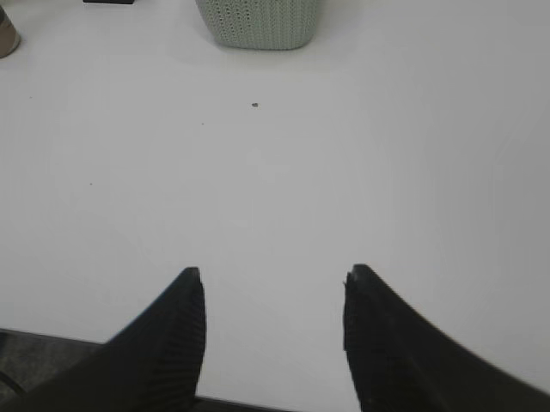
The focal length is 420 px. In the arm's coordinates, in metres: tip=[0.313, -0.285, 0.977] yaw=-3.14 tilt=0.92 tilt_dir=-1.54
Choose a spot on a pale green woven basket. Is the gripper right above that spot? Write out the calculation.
Pale green woven basket: pixel (266, 25)
Where the gripper would land: (279, 362)
Offset right in the picture ≈ -0.006 m
Offset up in the picture ≈ 0.339 m
Picture right, in the arm's axes = (cos(yaw), sin(yaw)) = (cos(-3.14), sin(-3.14)) = (-1.000, -0.002)
Picture up, in the arm's axes = (-sin(yaw), cos(yaw)) = (0.002, -1.000)
Move = offset right * picture right + offset up * picture up = -0.006 * (-1.000, -0.002) + 0.339 * (0.002, -1.000) = (0.007, -0.339) m
Goal = tip + move = (0.313, -0.285) + (0.007, -0.339) = (0.320, -0.624) m
Distance to move = sqrt(0.007^2 + (-0.339)^2) = 0.339 m
Lined up (within 0.02 m)? 0.339 >= 0.02, so no
